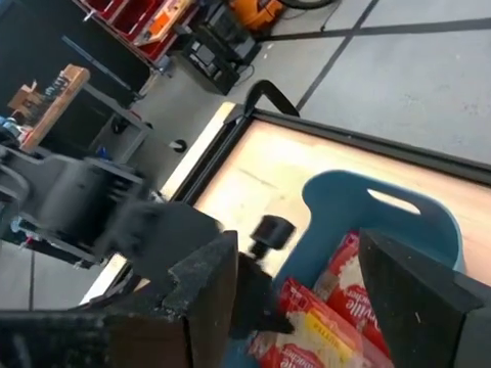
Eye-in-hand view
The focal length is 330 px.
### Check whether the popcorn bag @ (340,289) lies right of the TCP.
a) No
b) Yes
b)

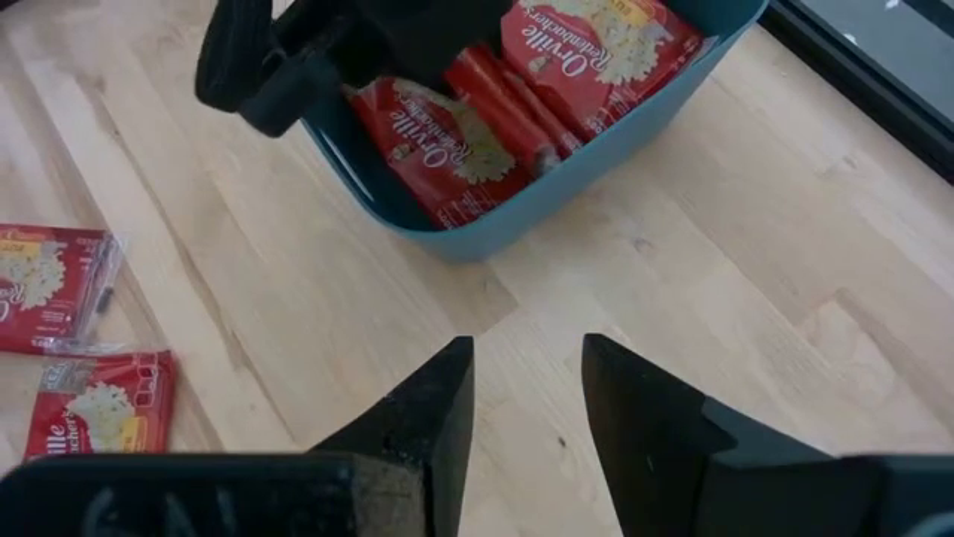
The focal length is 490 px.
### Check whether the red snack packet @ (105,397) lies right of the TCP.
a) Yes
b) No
b)

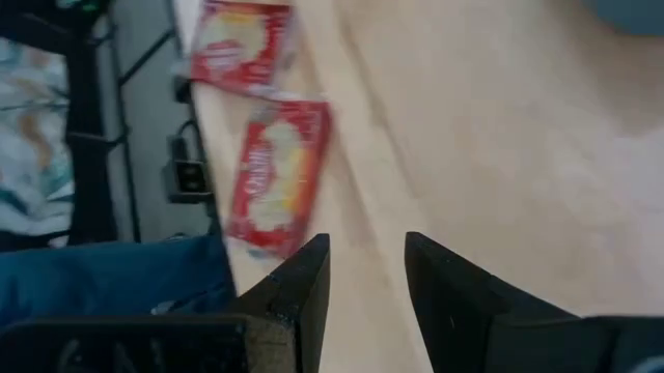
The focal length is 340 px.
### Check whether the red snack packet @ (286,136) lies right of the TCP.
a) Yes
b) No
b)

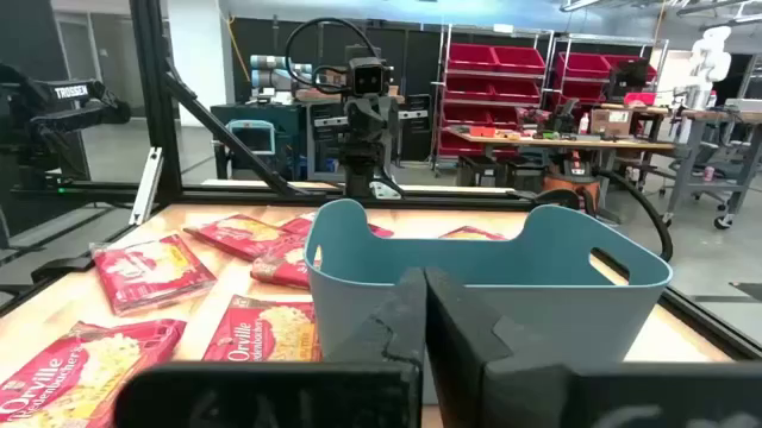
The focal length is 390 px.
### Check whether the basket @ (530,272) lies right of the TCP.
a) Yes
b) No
a)

